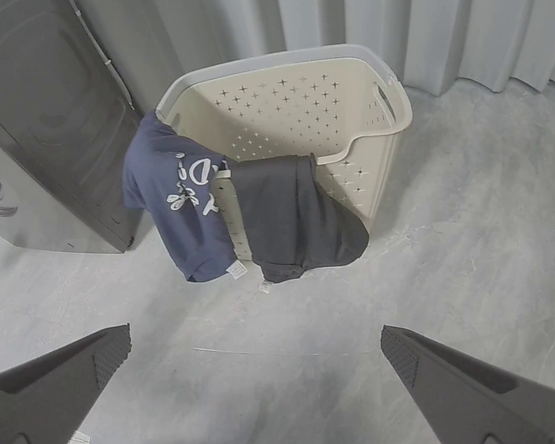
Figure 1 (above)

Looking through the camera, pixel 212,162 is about 34.1 centimeters away.
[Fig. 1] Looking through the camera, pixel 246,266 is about 62.3 centimeters away.
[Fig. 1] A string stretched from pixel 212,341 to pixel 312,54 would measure 60.8 centimeters.
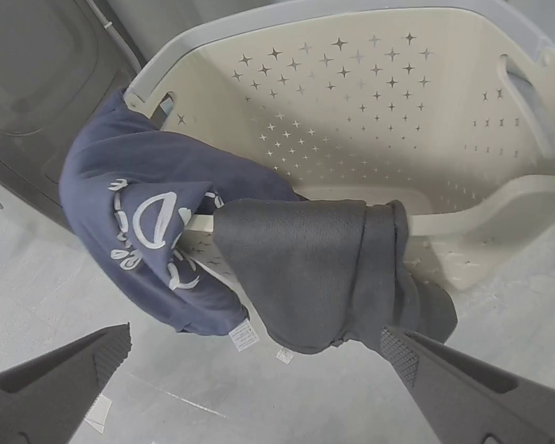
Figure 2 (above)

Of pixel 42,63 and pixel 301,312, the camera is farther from pixel 42,63.
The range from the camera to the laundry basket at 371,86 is 31.5 centimeters.
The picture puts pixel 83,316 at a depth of 54.0 centimeters.
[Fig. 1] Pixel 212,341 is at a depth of 54.7 centimeters.
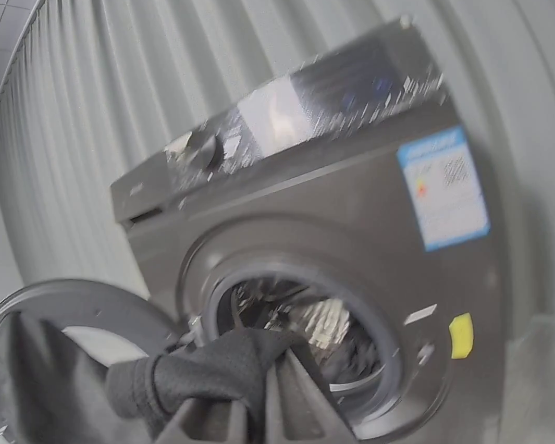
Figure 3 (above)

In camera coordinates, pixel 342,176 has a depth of 29.2 centimeters.
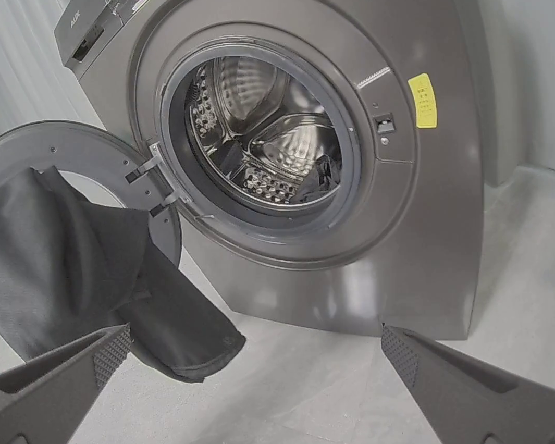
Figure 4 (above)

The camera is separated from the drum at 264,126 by 67.2 centimeters.
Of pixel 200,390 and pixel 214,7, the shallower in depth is pixel 214,7.
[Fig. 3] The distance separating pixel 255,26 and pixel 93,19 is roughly 111.2 centimeters.
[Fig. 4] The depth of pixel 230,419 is 52.6 centimeters.
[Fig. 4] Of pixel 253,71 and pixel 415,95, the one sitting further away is pixel 253,71.
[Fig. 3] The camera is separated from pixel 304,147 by 29.7 centimeters.
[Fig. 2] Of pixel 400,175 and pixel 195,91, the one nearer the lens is pixel 195,91.
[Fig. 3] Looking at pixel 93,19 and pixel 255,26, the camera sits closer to pixel 255,26.
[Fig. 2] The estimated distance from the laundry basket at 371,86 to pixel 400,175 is 20.0 centimeters.
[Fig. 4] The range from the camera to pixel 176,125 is 41.2 centimeters.
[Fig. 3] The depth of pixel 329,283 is 34.1 centimeters.
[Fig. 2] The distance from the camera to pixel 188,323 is 31.5 centimeters.
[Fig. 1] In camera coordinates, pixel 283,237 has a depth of 41.1 centimeters.
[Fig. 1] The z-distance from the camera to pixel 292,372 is 49.6 centimeters.
